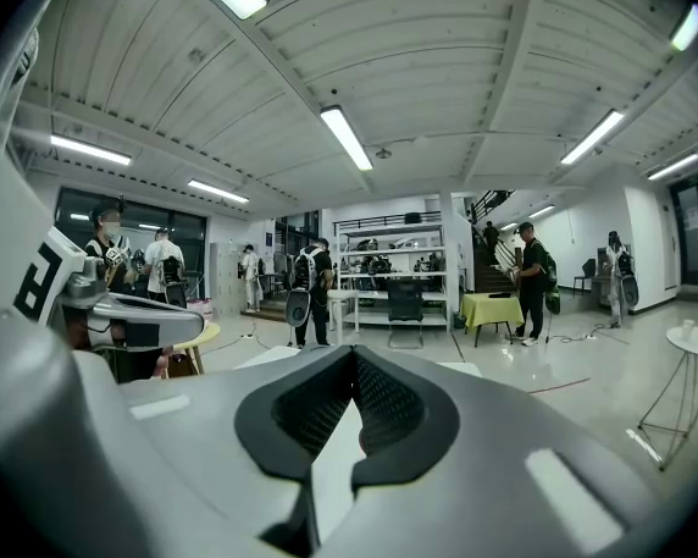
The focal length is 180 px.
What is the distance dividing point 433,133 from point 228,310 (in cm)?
542.6

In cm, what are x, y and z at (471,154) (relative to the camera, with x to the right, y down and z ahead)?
(195.1, -193.6, 218.7)

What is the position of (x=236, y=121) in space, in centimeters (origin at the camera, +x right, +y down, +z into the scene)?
(-139.9, -185.7, 156.3)

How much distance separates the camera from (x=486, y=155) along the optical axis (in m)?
2.205

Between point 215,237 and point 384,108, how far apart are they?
15.769 ft

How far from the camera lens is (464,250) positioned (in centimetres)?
486.4

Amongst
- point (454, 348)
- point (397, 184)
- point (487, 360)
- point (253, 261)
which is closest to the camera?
point (487, 360)

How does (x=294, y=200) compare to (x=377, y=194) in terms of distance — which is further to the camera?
(x=294, y=200)

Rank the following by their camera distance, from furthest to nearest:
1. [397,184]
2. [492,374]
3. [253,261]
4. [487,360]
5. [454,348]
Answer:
[253,261], [397,184], [454,348], [487,360], [492,374]

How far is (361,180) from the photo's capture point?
3045 mm

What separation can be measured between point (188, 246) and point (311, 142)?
415.7 centimetres

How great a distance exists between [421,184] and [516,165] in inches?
76.22

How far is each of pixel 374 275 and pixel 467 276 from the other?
3.514 metres

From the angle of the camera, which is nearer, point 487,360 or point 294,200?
point 487,360

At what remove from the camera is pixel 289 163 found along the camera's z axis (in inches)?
104.46

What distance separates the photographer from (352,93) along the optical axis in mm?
1349

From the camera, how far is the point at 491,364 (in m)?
1.741

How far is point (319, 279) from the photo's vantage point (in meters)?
2.347

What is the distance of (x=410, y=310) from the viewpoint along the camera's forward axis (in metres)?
2.508

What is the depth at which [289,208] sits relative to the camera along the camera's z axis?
4.518 m

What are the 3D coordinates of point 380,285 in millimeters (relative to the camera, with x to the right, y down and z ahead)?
(713, 145, 4204)

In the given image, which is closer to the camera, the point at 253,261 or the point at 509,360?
the point at 509,360

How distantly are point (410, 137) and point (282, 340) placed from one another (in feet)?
12.106
